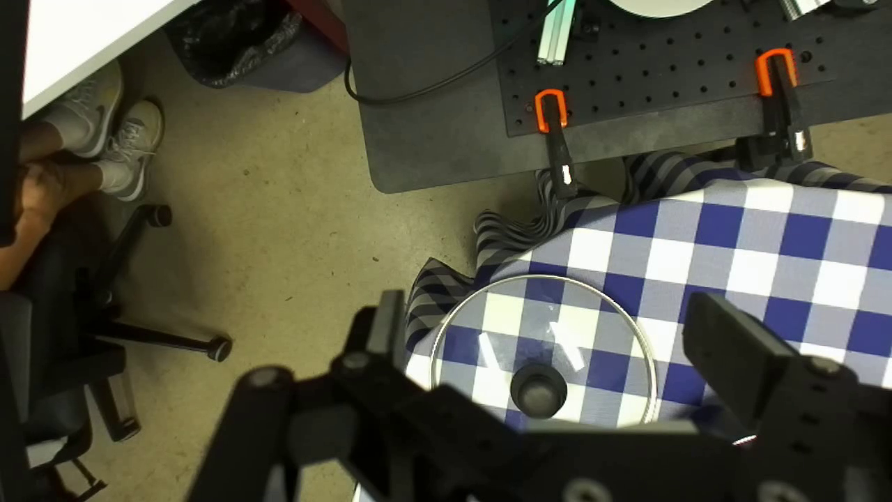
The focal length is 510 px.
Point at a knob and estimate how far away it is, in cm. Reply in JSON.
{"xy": [539, 390], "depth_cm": 53.4}
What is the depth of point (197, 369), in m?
1.667
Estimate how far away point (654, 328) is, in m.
0.551
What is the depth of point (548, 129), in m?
0.555
